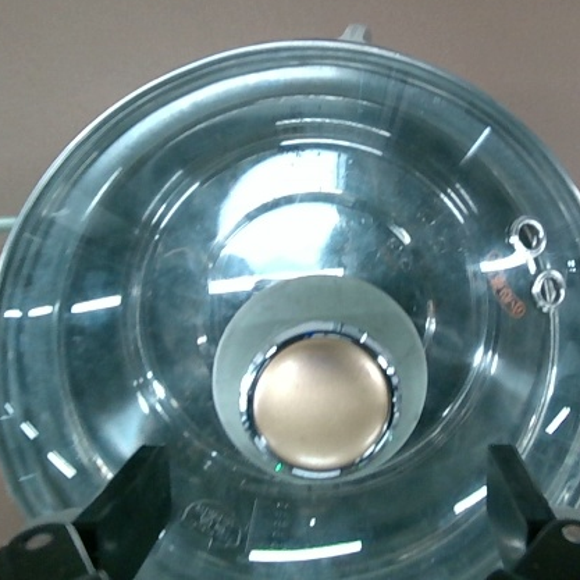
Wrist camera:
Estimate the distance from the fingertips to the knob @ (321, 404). 1.1 in
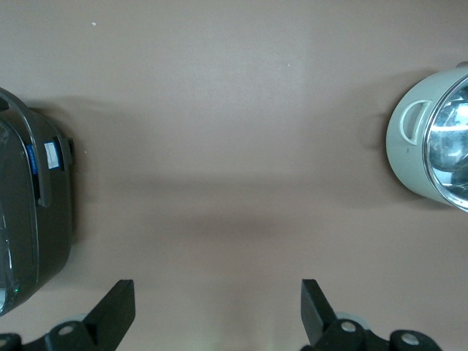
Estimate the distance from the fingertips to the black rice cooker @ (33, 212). 17.1 in
